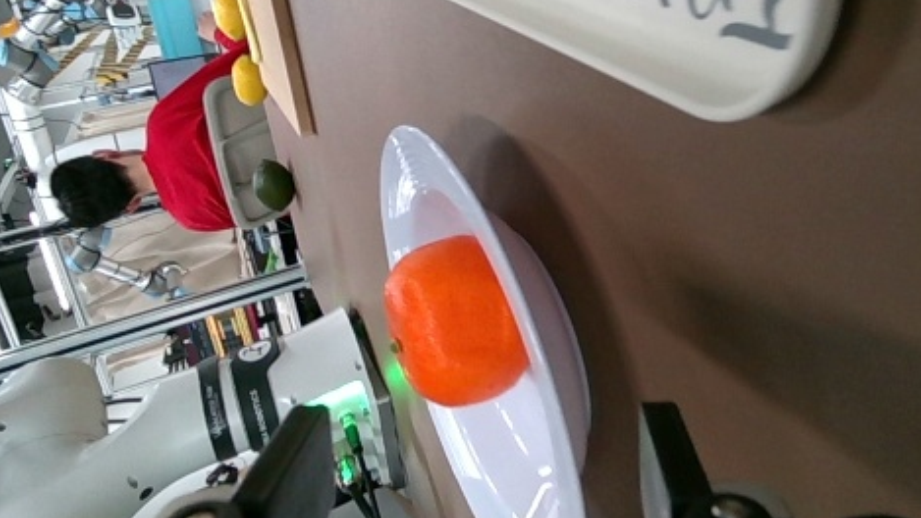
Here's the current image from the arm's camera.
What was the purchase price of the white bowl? The photo cannot show that.
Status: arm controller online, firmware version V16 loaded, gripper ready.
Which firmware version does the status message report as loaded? Version V16
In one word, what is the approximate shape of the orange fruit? Round
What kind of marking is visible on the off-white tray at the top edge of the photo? Dark handwritten-style lettering
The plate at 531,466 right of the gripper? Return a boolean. true
